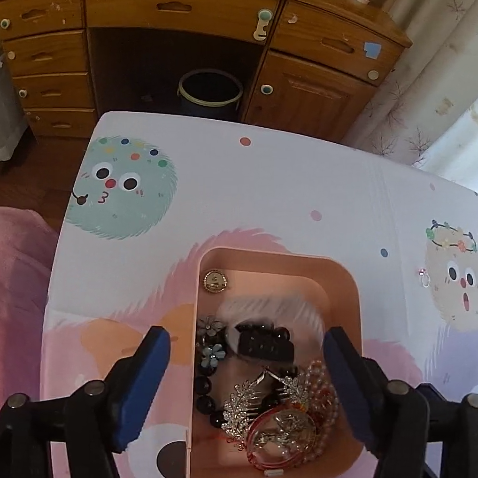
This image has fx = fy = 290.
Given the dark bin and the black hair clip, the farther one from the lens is the dark bin.
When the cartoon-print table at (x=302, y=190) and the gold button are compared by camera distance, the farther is the cartoon-print table.
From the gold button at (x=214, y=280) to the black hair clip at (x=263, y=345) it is 68 mm.
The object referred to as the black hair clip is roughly 44 mm long.
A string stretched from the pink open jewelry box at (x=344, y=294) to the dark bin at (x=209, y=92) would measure 998 mm.
